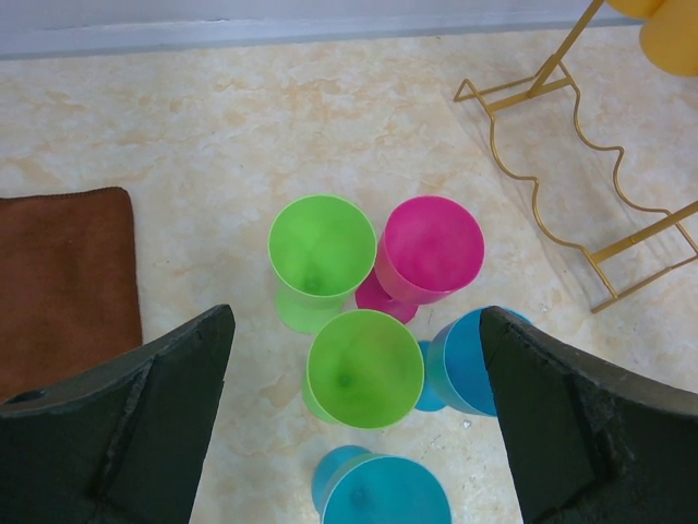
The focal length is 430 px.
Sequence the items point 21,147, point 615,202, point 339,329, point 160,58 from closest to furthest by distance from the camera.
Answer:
point 339,329 → point 21,147 → point 160,58 → point 615,202

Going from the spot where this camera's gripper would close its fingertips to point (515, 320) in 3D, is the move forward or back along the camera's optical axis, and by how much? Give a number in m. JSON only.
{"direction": "back", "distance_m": 0.024}

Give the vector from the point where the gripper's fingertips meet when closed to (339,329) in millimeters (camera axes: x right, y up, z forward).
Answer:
(-12, -32, 180)

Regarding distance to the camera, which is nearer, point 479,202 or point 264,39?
point 479,202

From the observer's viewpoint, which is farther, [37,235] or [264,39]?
[264,39]

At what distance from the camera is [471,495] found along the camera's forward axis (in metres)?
0.432

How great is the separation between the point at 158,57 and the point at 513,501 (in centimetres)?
67.5

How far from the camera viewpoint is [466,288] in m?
0.508

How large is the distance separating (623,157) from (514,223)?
226 mm

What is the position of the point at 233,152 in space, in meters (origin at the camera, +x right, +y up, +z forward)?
(-0.148, 0.135, 0.522)

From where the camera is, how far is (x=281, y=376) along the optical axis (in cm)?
44.2

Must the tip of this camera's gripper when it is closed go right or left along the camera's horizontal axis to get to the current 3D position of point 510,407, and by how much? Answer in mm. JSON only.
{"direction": "right", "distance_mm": 43}

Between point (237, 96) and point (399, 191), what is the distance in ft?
0.802

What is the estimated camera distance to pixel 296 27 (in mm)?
602

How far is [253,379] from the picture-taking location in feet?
1.432

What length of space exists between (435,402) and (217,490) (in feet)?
0.762

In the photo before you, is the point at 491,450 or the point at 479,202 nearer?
the point at 491,450

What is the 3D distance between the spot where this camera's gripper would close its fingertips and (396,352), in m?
0.196

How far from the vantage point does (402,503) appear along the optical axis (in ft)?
0.995

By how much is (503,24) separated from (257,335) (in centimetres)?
62.1

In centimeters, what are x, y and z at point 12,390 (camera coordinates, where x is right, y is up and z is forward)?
(-31.2, -11.6, 38.4)

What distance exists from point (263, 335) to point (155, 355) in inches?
14.27

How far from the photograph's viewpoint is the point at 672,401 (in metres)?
0.068

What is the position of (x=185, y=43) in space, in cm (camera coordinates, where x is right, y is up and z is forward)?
(-22.7, 29.6, 56.9)

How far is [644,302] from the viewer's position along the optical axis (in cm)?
54.2

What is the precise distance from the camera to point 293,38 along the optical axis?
23.65 inches

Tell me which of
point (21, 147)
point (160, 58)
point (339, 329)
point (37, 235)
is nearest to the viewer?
point (339, 329)
